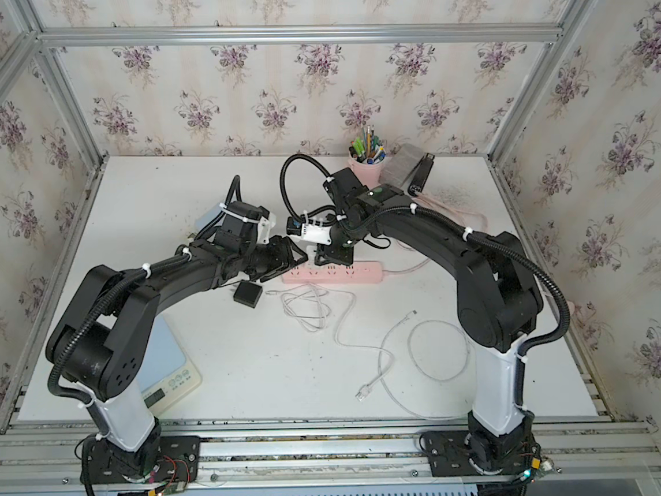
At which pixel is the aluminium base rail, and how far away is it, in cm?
(621, 454), 76.2 cm
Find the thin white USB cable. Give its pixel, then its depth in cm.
(383, 340), 88.3 cm
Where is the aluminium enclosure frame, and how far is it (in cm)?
(43, 35), 93.5 cm
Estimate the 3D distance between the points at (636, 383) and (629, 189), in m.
0.370
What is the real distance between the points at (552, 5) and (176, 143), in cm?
98.9
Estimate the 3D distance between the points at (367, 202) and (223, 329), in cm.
43.2
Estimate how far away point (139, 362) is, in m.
0.510
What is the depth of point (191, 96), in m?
1.111
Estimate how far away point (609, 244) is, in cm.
87.1
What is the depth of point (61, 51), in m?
0.998
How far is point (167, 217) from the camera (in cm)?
108.0
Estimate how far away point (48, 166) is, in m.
1.030
